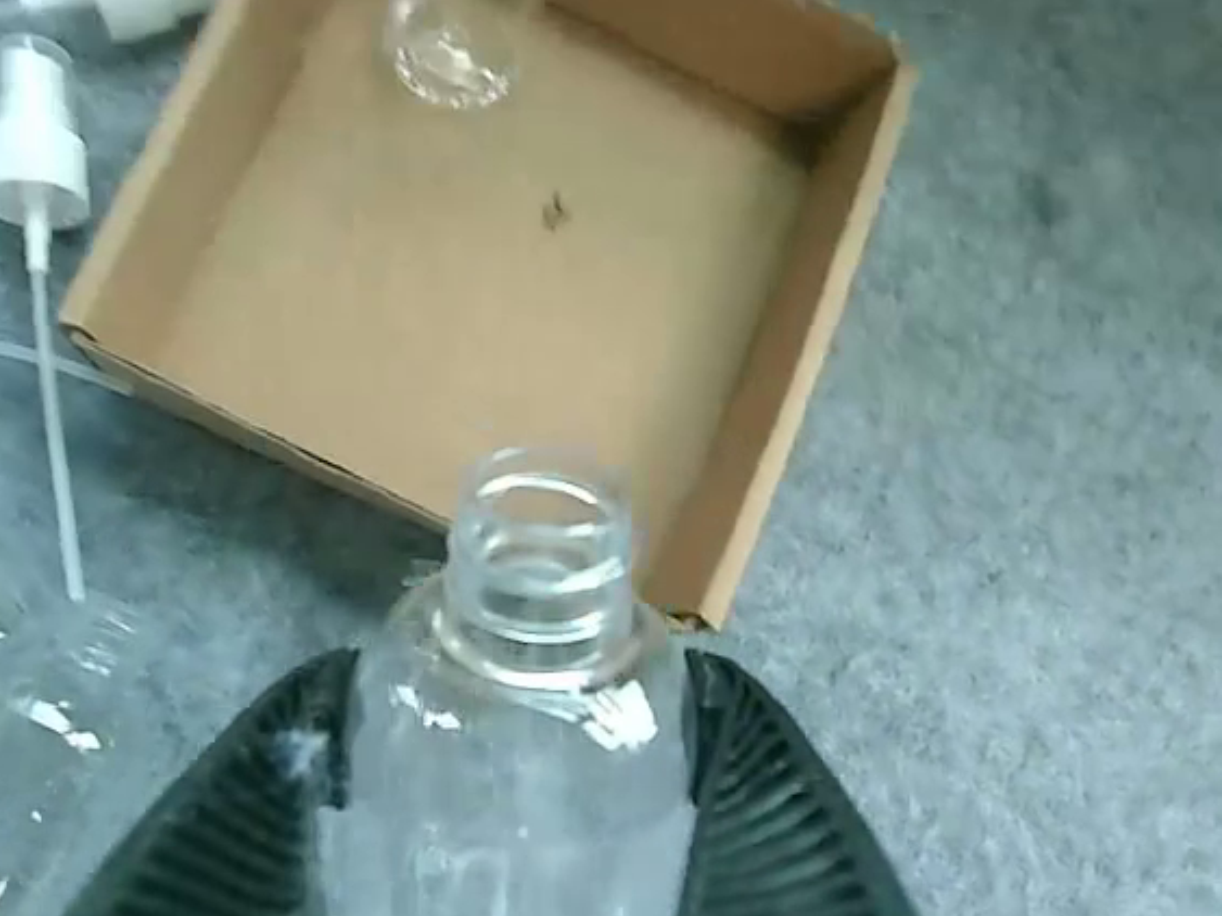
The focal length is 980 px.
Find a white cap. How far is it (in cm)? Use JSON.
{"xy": [33, 146], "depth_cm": 22.6}
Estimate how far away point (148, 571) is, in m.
0.23
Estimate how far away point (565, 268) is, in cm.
26.6
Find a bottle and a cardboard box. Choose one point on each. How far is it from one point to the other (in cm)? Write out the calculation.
Bottle: pixel (452, 33), depth ~ 27.0 cm
Cardboard box: pixel (385, 287), depth ~ 25.5 cm
Difference in the image plane ~ 7.5 cm
Depth difference = 27.0 - 25.5 = 1.5 cm
Total distance = sqrt(difference in the image plane**2 + depth difference**2) = sqrt(7.5**2 + 1.5**2) = 7.6 cm
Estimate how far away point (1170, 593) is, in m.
0.28
